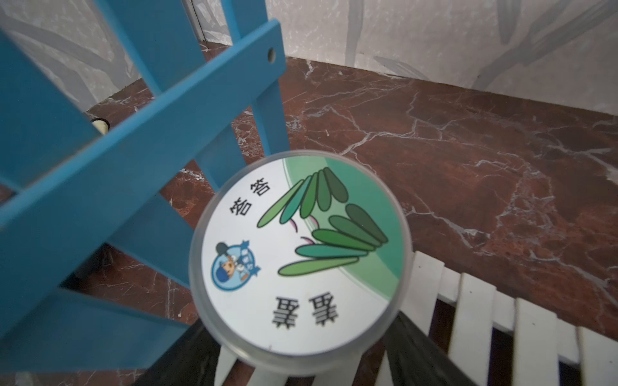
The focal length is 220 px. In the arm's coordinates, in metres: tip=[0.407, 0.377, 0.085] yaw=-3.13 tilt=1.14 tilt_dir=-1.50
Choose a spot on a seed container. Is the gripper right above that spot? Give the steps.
Seed container: at (300, 260)
Going straight down, the gripper lands at: (303, 318)
Error right in the image ≈ 0.003 m
Error up in the image ≈ 0.011 m
Image right, in the arm's axes = (cos(yaw), sin(yaw)) = (cos(-3.13), sin(-3.13)) = (-1.000, -0.012)
Image up, in the arm's axes = (-sin(yaw), cos(yaw)) = (0.012, -1.000)
Move = error right × image right + error up × image up = 0.003 × (-1.000, -0.012) + 0.011 × (0.012, -1.000) = (-0.003, -0.011) m
Goal = tip + move = (0.407, 0.377) + (-0.003, -0.011) = (0.404, 0.366) m
Length of the move = √((-0.003)² + (-0.011)²) = 0.011 m
Lined up (within 0.02 m)? 0.011 < 0.02, so yes
